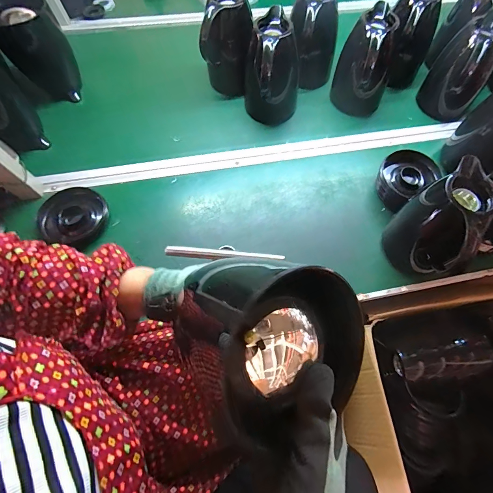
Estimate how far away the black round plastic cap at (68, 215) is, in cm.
59.2
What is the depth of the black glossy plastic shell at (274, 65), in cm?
68.0
